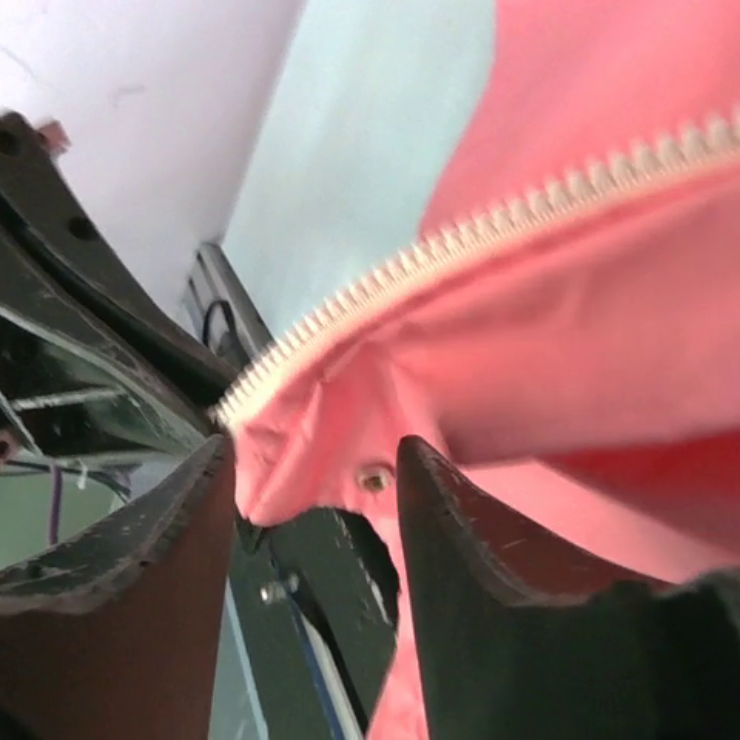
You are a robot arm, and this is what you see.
Q: Estimate the distance between the camera and the white zipper teeth. Tell me briefly.
A: Around 110 mm.
Q: Gripper needs to go left or right to reach the white zipper teeth? Tell me briefly.
A: Right, I think.
